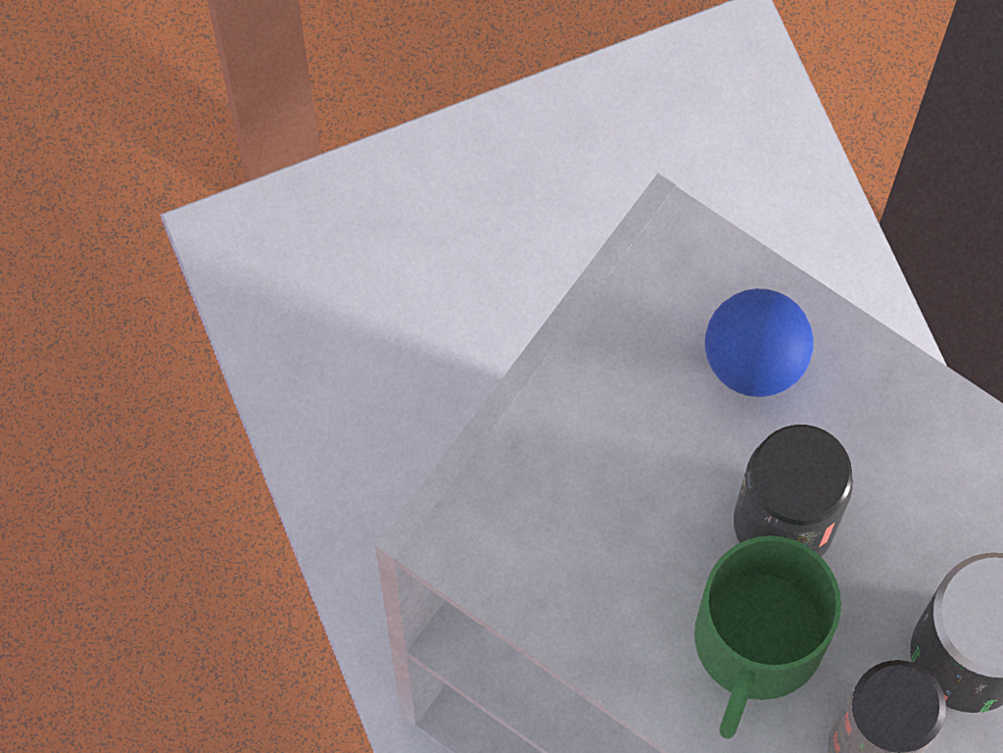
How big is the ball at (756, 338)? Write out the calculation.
Physical size ~ 6.6 cm
Edge pixels: (737, 293), (780, 392)
Size in the image = sqrt((780 - 737)**2 + (392 - 293)**2) = 108 px
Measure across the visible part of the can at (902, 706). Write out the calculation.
Physical size ~ 5.7 cm
Edge pixels: (844, 706), (945, 706)
Size in the image = 945 - 844 = 101 px
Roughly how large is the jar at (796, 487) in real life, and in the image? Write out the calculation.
Physical size ~ 6.7 cm
Edge pixels: (784, 536), (812, 426)
Size in the image = sqrt((812 - 784)**2 + (536 - 426)**2) = 114 px
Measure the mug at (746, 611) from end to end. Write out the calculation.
Physical size ~ 9.2 cm
Edge pixels: (713, 567), (801, 686)
Size in the image = sqrt((801 - 713)**2 + (686 - 567)**2) = 148 px
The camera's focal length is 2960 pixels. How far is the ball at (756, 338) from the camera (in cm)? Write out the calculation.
Distance from the camera = focal length * physical size / size in the image = 2960 * 6.6 / 108 = 180.9 cm
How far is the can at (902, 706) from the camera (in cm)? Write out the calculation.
Distance from the camera = focal length * physical size / size in the image = 2960 * 5.7 / 101 = 167.0 cm
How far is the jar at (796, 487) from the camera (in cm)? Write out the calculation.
Distance from the camera = focal length * physical size / size in the image = 2960 * 6.7 / 114 = 174.0 cm
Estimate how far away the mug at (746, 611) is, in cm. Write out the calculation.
Distance from the camera = focal length * physical size / size in the image = 2960 * 9.2 / 148 = 184.0 cm
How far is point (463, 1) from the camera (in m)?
3.464
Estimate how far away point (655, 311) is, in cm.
187.9
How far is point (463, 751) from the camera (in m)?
2.322
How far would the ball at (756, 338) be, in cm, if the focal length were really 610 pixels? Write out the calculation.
Distance from the camera = focal length * physical size / size in the image = 610 * 6.6 / 108 = 37.3 cm
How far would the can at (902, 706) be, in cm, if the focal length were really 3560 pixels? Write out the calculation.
Distance from the camera = focal length * physical size / size in the image = 3560 * 5.7 / 101 = 200.9 cm
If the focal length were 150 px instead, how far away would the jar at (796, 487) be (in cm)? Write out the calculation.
Distance from the camera = focal length * physical size / size in the image = 150 * 6.7 / 114 = 8.8 cm
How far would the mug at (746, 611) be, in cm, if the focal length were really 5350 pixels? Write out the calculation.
Distance from the camera = focal length * physical size / size in the image = 5350 * 9.2 / 148 = 332.6 cm
